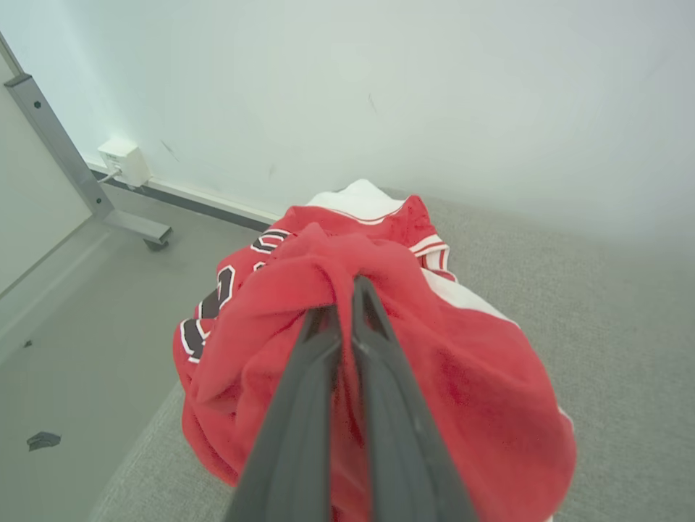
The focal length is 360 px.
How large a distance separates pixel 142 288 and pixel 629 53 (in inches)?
34.90

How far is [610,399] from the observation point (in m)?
0.234

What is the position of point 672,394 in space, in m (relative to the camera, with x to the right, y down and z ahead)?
(0.225, 0.092, 0.236)

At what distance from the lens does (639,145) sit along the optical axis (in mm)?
431

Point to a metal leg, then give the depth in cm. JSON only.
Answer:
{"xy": [63, 153], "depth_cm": 64.5}

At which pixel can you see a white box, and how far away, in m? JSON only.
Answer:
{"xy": [122, 160], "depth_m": 0.741}

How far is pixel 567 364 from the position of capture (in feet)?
0.824

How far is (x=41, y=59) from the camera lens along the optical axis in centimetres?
65.0

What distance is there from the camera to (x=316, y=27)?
460 mm

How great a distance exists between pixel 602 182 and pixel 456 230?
274 mm

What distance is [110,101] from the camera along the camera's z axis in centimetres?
67.1

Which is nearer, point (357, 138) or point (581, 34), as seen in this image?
point (581, 34)

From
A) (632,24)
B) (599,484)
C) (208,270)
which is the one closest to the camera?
(599,484)

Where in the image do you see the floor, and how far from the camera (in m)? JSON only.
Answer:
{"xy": [49, 327], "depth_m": 0.679}

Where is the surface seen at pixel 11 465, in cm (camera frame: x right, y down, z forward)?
(-54.9, 33.3, 50.4)

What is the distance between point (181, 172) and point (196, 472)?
0.682m

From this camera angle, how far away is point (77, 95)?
2.258ft

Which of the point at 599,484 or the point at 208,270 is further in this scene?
the point at 208,270

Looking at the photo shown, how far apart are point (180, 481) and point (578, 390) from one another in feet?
0.905

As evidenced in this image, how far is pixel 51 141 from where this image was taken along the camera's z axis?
619 mm
